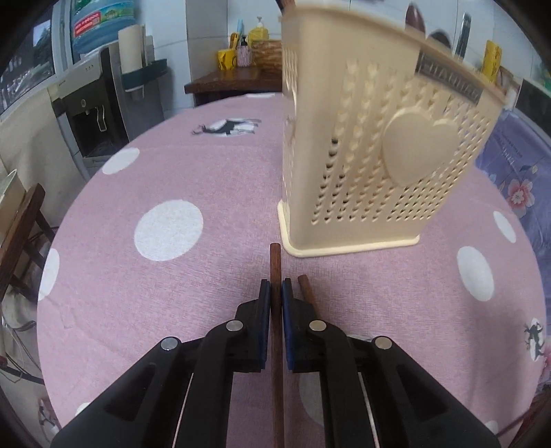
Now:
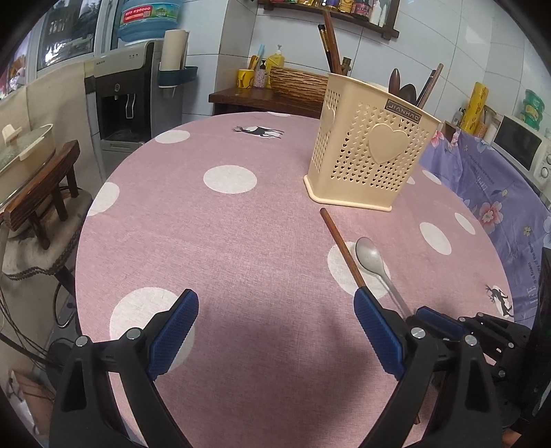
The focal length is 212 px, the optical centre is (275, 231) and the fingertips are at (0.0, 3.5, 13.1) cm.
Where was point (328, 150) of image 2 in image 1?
[297, 176]
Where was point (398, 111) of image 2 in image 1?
[445, 78]
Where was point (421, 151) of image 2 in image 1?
[475, 155]
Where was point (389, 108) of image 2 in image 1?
[427, 70]
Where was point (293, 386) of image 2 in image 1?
out of view
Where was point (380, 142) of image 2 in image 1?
[407, 149]
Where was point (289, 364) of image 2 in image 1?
out of view
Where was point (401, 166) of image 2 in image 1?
[441, 182]
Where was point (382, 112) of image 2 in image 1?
[410, 81]
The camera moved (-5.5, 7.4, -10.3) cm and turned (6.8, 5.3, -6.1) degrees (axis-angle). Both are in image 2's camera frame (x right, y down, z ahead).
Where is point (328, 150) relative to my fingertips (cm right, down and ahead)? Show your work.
Match in image 1: (297, 176)
Lens distortion: too large to triangulate
Estimated depth: about 21.4 cm
Right of the camera: about 5.8 cm
Down from the camera: about -8.8 cm
Offset = (right, down, depth) - fingertips = (5.8, -8.8, 21.4) - (0.0, 3.5, 13.1) = (5.8, -12.3, 8.3) cm
Would closing now pinch that exact spot? no
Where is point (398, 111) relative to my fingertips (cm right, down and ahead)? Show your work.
Match in image 1: (445, 78)
Lens distortion: too large to triangulate
Estimated depth: about 16.9 cm
Right of the camera: about 13.0 cm
Down from the camera: about -12.6 cm
Offset = (right, down, depth) - fingertips = (13.0, -12.6, 16.9) - (0.0, 3.5, 13.1) = (13.0, -16.1, 3.8) cm
Would closing now pinch that exact spot? no
